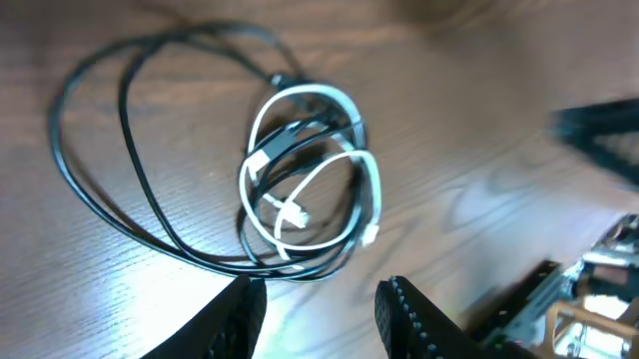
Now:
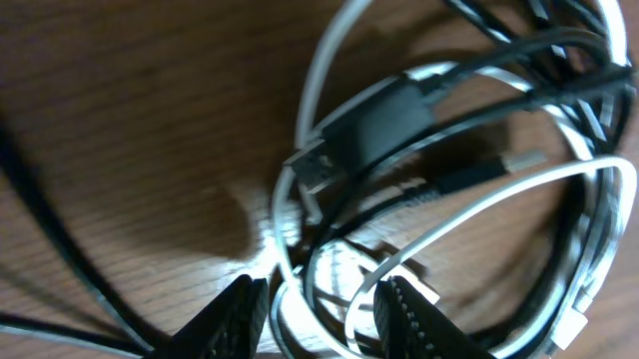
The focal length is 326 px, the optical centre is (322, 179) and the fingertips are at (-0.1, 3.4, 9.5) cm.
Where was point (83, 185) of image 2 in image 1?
[161, 174]
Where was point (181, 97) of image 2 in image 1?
[203, 136]
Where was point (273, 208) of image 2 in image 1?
[239, 179]
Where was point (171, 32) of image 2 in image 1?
[201, 112]
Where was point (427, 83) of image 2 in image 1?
[292, 128]
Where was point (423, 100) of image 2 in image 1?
[291, 134]
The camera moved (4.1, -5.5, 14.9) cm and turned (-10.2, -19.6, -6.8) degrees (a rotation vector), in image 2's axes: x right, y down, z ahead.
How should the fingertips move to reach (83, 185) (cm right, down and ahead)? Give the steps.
Same point in image 1: (161, 174)
Lens distortion: small
Corrected for the turn = (161, 174) rotated by (10.2, 19.6, 6.8) degrees = (287, 107)
Parallax in x = 287 - 83 = 204 px
Pixels from centre = 287 - 322 = -35 px
Depth = (focal length * move right - pixels from centre * move ahead) / parallax = (326 * 4.1 - (-35) * 14.9) / 204 = (1336.6 - (-521.5)) / 204 = 1858.1 / 204 = 9.1 cm
Right of the camera = (x - centre x) * depth / focal length = (83 - 322) * 9.1 / 326 = -6.7 cm
Down from the camera = (y - centre y) * depth / focal length = (185 - 179) * 9.1 / 326 = 0.2 cm
Offset = (right, down, depth) - fingertips = (-6.7, 0.2, 9.1) - (-0.1, 3.4, 9.5) = (-6.6, -3.2, -0.4) cm
Would closing now pinch that exact spot? no
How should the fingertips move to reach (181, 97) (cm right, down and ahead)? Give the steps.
Same point in image 1: (203, 136)
Lens distortion: small
Corrected for the turn = (203, 136) rotated by (10.2, 19.6, 6.8) degrees = (326, 72)
Parallax in x = 326 - 181 = 145 px
Pixels from centre = 326 - 322 = 4 px
Depth = (focal length * move right - pixels from centre * move ahead) / parallax = (326 * 4.1 - 4 * 14.9) / 145 = (1336.6 - 59.6) / 145 = 1277 / 145 = 8.8 cm
Right of the camera = (x - centre x) * depth / focal length = (181 - 322) * 8.8 / 326 = -3.8 cm
Down from the camera = (y - centre y) * depth / focal length = (97 - 179) * 8.8 / 326 = -2.2 cm
Offset = (right, down, depth) - fingertips = (-3.8, -2.2, 8.8) - (-0.1, 3.4, 9.5) = (-3.7, -5.6, -0.7) cm
Would closing now pinch that exact spot? no
